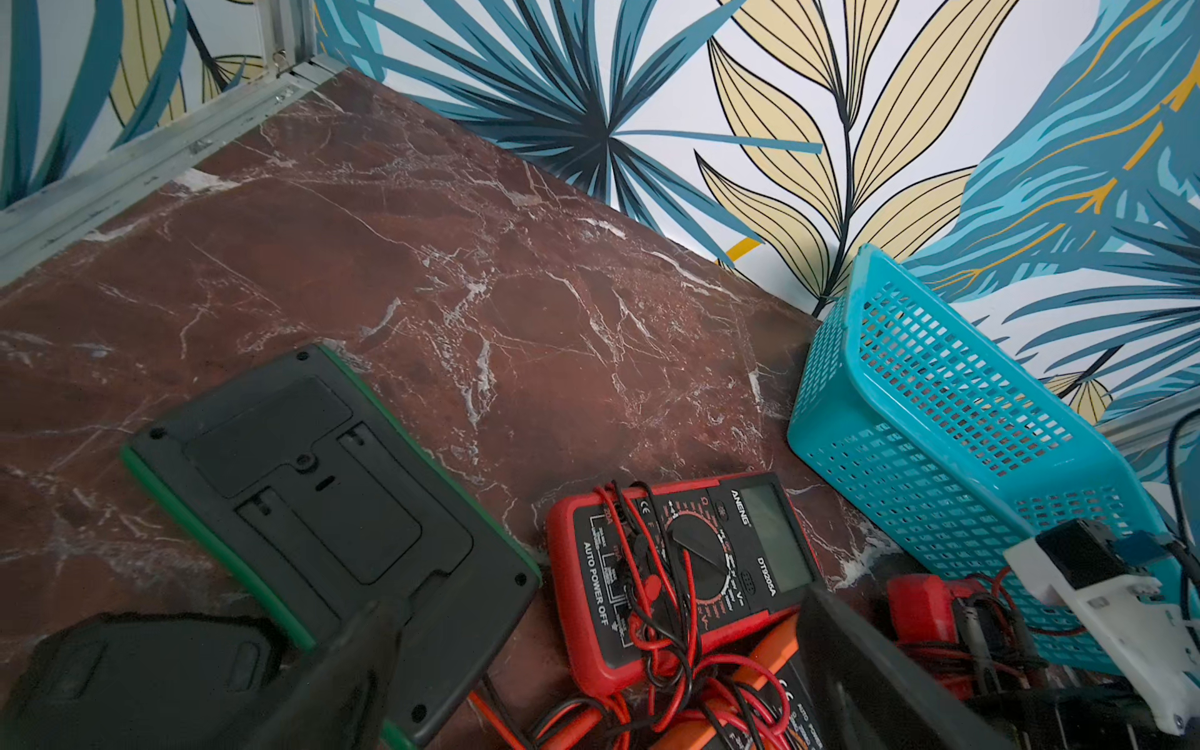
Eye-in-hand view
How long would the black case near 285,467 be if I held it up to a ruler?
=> 17 centimeters.
